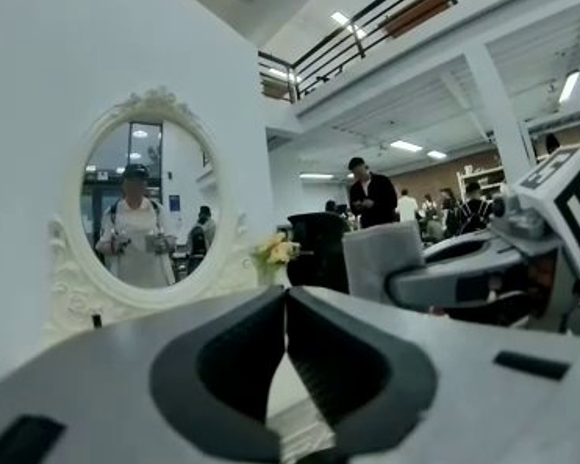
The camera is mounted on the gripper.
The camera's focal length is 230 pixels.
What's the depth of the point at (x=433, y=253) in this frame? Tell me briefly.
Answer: The camera sees the point at (x=433, y=253) at a depth of 0.208 m.
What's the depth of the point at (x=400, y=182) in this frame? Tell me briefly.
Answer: The camera sees the point at (x=400, y=182) at a depth of 5.539 m.
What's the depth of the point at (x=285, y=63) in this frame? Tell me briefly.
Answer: The camera sees the point at (x=285, y=63) at a depth of 3.031 m.
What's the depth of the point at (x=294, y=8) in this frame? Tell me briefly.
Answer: The camera sees the point at (x=294, y=8) at a depth of 2.864 m.
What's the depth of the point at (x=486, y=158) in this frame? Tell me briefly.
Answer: The camera sees the point at (x=486, y=158) at a depth of 4.726 m.
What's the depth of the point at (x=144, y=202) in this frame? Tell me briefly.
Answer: The camera sees the point at (x=144, y=202) at a depth of 0.693 m.
